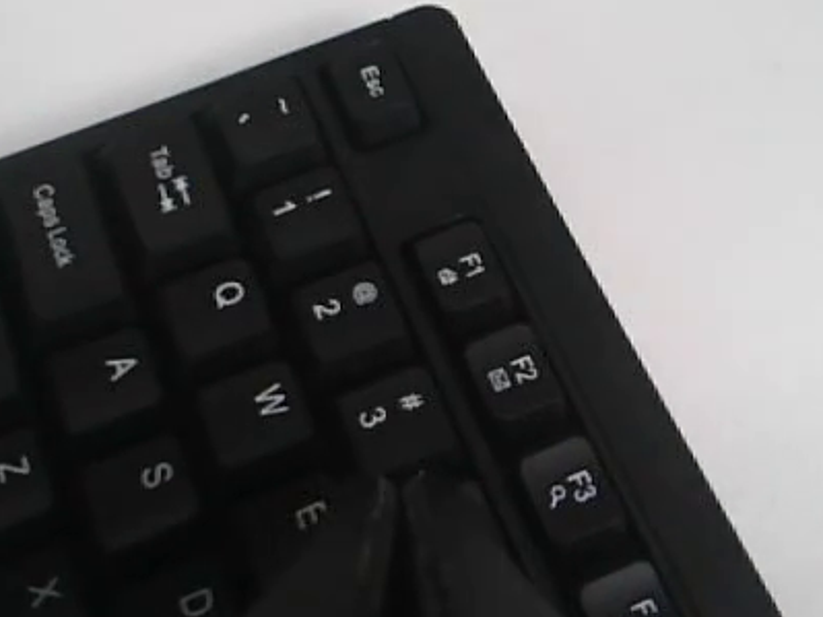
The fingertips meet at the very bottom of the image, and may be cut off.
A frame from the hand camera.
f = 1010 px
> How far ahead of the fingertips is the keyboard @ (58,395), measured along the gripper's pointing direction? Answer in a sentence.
The gripper's remaining advance to be level with the keyboard @ (58,395) is 43 mm.
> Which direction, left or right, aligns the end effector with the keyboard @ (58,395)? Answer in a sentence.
Measured against the claw, the keyboard @ (58,395) lies left.
